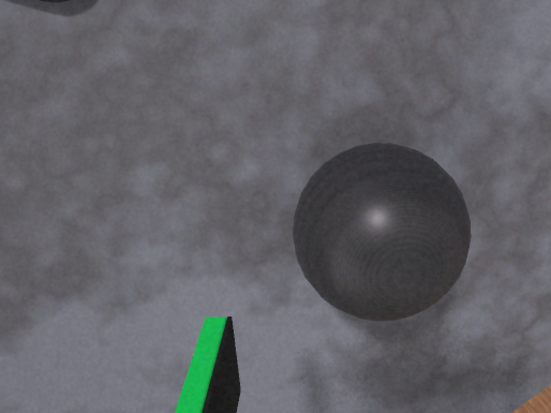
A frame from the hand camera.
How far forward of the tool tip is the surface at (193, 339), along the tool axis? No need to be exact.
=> Close to 5 cm.
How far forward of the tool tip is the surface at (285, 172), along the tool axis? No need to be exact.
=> Close to 6 cm.
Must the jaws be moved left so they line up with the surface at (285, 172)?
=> yes
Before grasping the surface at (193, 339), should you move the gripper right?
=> no
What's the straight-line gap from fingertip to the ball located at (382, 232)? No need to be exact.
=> About 3 cm from the ball located at (382, 232).
